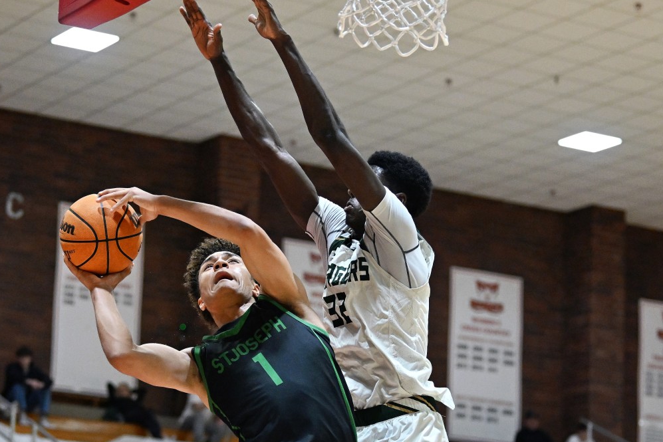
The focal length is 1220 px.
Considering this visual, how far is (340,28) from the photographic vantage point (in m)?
8.31

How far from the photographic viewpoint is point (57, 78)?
1654 cm

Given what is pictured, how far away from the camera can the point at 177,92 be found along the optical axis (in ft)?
55.1

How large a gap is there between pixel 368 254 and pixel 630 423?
16963 mm

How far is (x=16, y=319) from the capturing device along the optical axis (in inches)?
683

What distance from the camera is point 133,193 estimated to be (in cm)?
460

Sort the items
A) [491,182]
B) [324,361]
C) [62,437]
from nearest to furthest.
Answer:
[324,361] < [62,437] < [491,182]

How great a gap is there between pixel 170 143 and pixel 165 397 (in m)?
3.93

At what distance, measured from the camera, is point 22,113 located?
59.0ft

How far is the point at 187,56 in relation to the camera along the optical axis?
611 inches

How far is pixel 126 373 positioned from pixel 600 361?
16737mm

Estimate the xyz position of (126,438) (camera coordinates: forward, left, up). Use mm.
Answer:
(15600, 2634, -2797)

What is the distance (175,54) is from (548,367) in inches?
361

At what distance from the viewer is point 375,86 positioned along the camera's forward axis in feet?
53.0

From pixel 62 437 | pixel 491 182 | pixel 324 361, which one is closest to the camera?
pixel 324 361

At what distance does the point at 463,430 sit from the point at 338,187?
445 centimetres

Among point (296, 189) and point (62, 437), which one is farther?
point (62, 437)

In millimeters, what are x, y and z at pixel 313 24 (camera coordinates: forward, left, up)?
(14305, 211, 2305)

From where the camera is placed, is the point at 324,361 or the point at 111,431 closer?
the point at 324,361

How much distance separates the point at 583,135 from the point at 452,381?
4.87 meters

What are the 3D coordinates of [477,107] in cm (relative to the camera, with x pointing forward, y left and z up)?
(1666, -200, 156)

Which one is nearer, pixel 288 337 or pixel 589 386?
pixel 288 337

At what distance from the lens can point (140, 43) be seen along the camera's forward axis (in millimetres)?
15214
